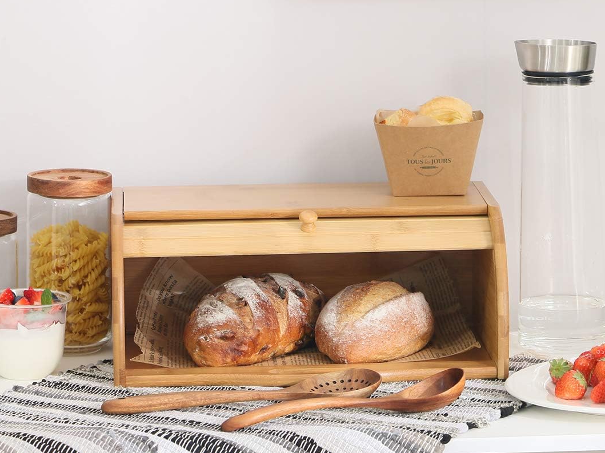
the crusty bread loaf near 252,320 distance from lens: 142cm
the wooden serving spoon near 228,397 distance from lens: 134cm
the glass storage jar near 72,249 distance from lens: 148cm
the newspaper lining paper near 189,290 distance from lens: 154cm
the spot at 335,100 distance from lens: 162cm
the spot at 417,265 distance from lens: 155cm
